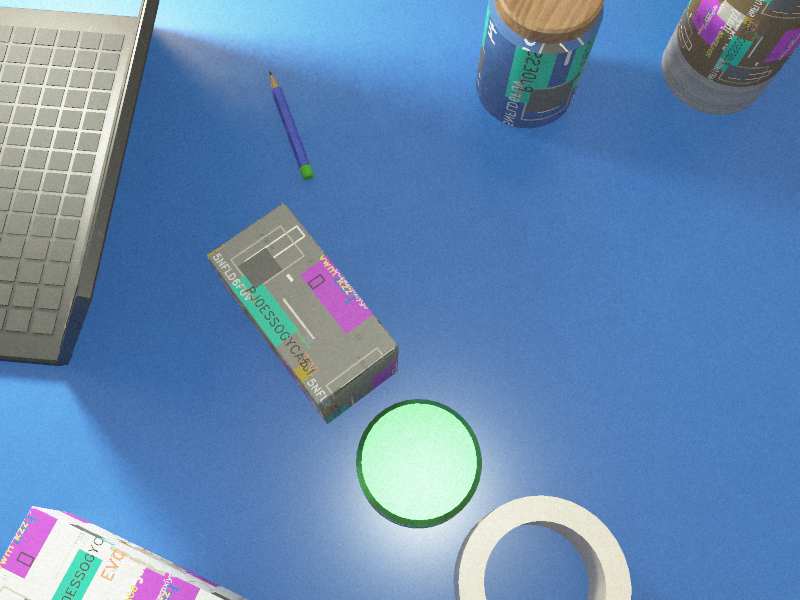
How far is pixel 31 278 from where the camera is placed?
591 millimetres

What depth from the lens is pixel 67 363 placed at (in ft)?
1.867

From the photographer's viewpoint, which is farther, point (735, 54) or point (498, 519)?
point (735, 54)

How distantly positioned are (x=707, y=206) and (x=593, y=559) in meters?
0.294

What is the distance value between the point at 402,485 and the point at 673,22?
46.2 centimetres

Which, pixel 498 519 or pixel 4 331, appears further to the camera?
pixel 4 331

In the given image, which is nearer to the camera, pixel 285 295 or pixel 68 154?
pixel 285 295

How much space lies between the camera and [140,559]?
0.482 m

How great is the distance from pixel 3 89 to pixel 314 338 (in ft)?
1.174

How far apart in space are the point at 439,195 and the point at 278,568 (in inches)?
11.98

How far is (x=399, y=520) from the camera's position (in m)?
0.516

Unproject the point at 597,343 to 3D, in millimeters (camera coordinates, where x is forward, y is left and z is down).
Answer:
(589, -148, 33)

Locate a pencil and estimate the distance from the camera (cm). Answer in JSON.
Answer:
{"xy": [291, 130], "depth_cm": 63.7}

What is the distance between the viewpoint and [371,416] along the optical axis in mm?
571

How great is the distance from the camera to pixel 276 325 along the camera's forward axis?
20.35 inches

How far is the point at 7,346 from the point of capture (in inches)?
22.64

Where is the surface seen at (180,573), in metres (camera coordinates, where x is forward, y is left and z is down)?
(0.502, 0.140, 0.174)

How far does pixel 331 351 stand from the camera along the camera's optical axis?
0.511m
